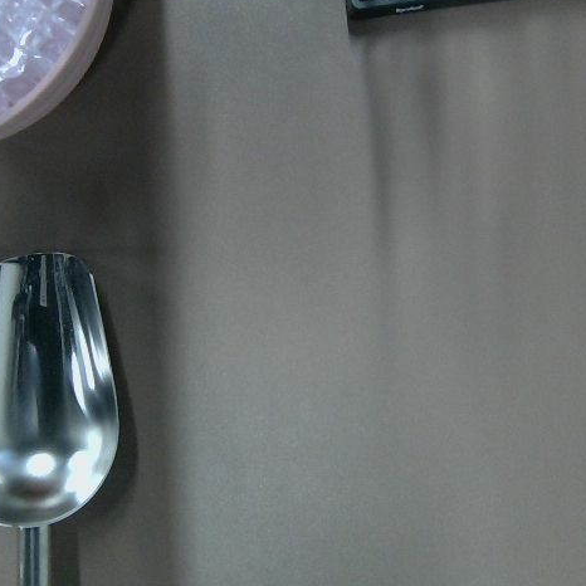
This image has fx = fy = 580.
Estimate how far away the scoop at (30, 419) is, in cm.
31.4
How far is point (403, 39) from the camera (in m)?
0.34
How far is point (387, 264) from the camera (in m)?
0.34
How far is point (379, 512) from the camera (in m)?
0.35
